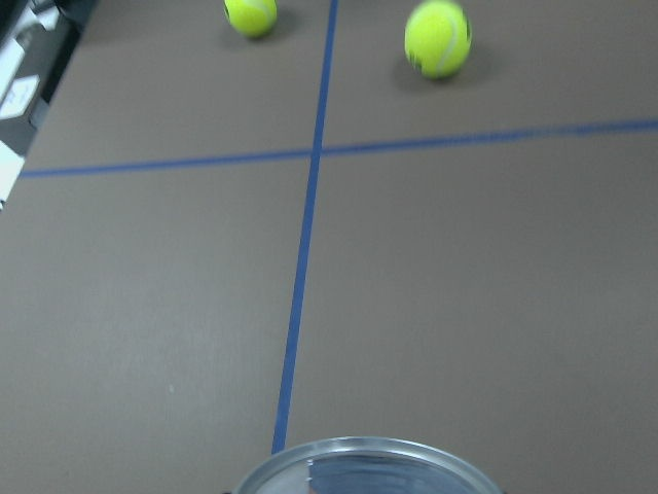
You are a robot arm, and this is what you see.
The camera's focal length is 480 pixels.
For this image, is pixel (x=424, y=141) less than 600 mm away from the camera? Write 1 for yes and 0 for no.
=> 1
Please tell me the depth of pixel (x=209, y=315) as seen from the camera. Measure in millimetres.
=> Roughly 450 mm from the viewpoint.
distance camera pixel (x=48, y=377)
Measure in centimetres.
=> Roughly 45.7 cm.
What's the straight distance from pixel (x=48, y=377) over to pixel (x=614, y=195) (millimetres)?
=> The distance is about 546 mm.
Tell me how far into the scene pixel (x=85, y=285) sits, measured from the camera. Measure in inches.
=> Looks like 19.7 in.
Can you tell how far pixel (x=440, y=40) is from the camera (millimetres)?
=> The camera is 482 mm from pixel (x=440, y=40).
